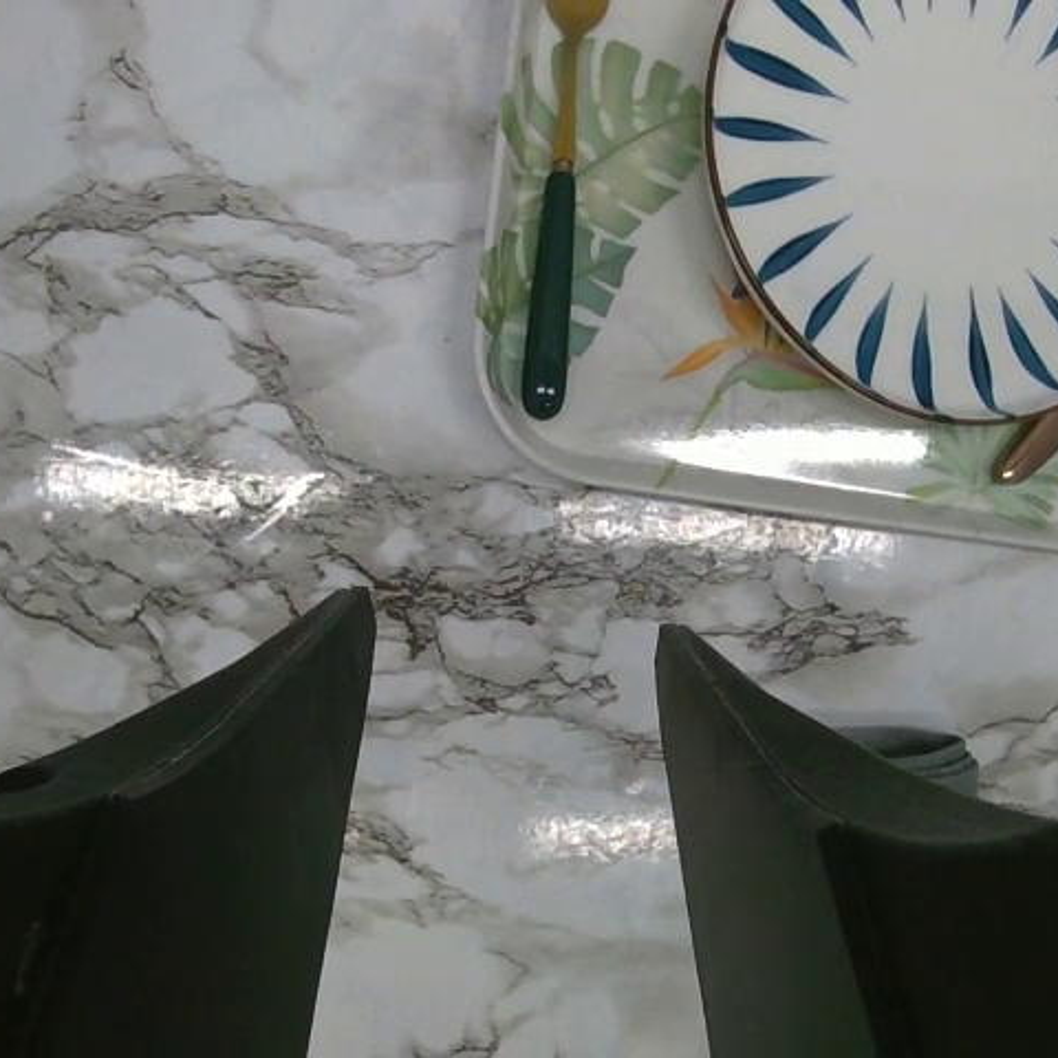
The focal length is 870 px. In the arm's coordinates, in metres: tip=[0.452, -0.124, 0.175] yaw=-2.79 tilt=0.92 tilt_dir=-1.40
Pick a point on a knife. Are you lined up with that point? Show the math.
Knife: pixel (1048, 430)
Spot straight below the gripper: (425, 603)
Offset right in the image ≈ 0.236 m
Offset up in the image ≈ 0.063 m
Image right, in the arm's axes = (cos(yaw), sin(yaw)) = (cos(-2.79), sin(-2.79)) = (-0.939, -0.344)
Image up, in the arm's axes = (-sin(yaw), cos(yaw)) = (0.344, -0.939)
Move = offset right × image right + offset up × image up = 0.236 × (-0.939, -0.344) + 0.063 × (0.344, -0.939) = (-0.200, -0.140) m
Goal = tip + move = (0.452, -0.124) + (-0.200, -0.140) = (0.252, -0.264) m
Distance to move = √((-0.200)² + (-0.140)²) = 0.244 m
Lined up (within 0.02 m)? 0.244 ≥ 0.02, so no
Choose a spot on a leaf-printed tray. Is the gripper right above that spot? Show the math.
Leaf-printed tray: pixel (691, 406)
Spot straight below the gripper: (425, 603)
Offset right in the image ≈ 0.094 m
Offset up in the image ≈ 0.070 m
Image right, in the arm's axes = (cos(yaw), sin(yaw)) = (cos(-2.79), sin(-2.79)) = (-0.939, -0.344)
Image up, in the arm's axes = (-sin(yaw), cos(yaw)) = (0.344, -0.939)
Move = offset right × image right + offset up × image up = 0.094 × (-0.939, -0.344) + 0.070 × (0.344, -0.939) = (-0.064, -0.098) m
Goal = tip + move = (0.452, -0.124) + (-0.064, -0.098) = (0.388, -0.222) m
Distance to move = √((-0.064)² + (-0.098)²) = 0.117 m
Lined up (within 0.02 m)? 0.117 ≥ 0.02, so no
